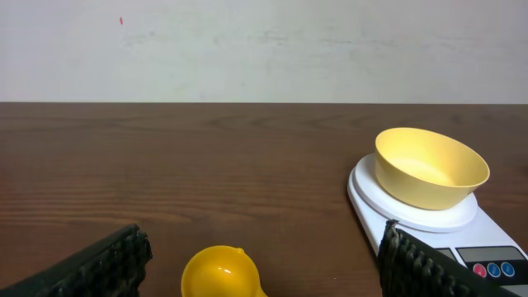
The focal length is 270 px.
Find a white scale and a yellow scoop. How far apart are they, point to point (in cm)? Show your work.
White scale: at (459, 230), depth: about 28.4 cm
Yellow scoop: at (220, 273), depth: about 24.2 cm
Offset in the image plane: about 24.9 cm
Depth offset = 28.4 - 24.2 = 4.2 cm
Straight-line distance = sqrt(offset in the image plane^2 + depth offset^2) = sqrt(24.9^2 + 4.2^2) = 25.3 cm
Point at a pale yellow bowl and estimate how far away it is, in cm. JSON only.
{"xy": [431, 170], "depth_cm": 34.0}
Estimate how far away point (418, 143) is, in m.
0.346
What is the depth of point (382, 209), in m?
0.295
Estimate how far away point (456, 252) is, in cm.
26.5
